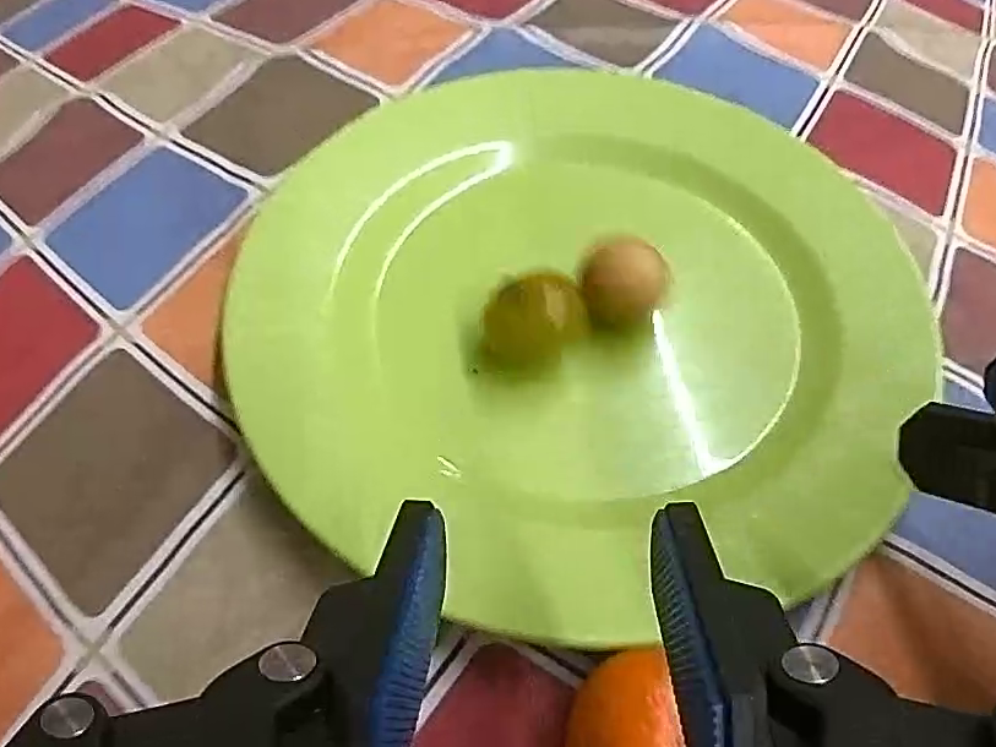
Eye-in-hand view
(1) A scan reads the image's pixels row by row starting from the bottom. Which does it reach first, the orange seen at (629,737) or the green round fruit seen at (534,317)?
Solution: the orange
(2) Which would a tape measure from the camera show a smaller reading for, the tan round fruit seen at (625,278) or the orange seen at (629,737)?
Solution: the orange
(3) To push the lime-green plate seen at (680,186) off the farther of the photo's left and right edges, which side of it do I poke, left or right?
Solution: right
